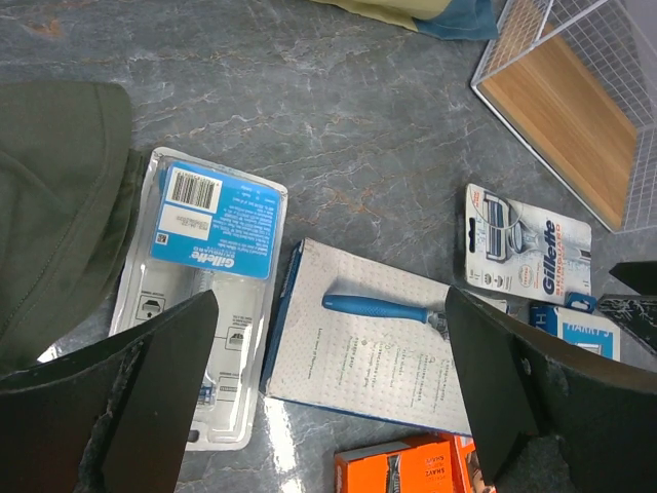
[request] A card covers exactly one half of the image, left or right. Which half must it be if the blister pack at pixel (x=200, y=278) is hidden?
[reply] Left.
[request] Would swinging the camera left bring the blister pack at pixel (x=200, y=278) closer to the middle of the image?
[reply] Yes.
